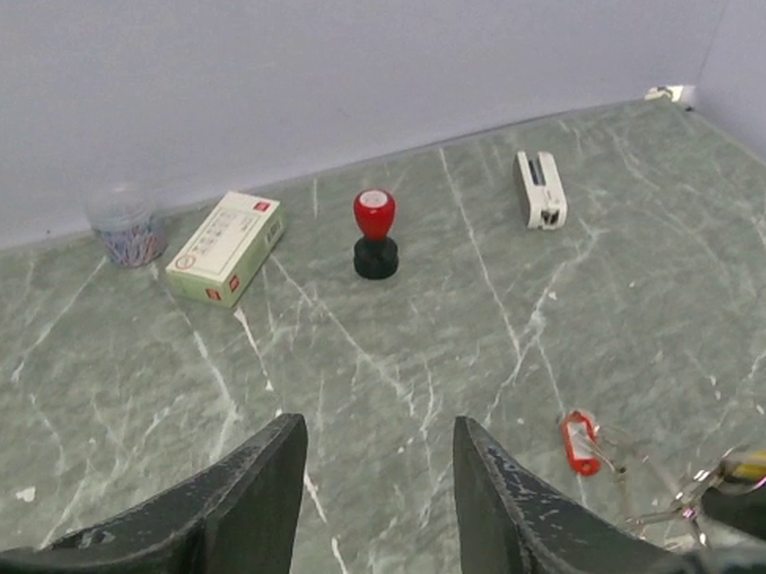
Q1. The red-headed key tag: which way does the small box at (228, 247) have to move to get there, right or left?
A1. Right.

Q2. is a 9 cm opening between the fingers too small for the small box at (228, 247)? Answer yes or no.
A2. No.

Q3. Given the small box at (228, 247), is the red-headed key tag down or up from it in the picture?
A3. Down.

